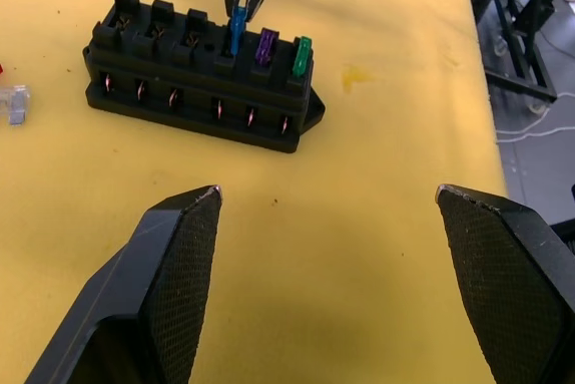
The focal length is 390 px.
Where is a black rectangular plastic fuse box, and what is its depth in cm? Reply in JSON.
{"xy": [201, 79], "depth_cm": 16.1}
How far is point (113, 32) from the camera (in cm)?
15.4
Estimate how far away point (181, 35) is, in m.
0.169
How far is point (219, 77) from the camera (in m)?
0.161
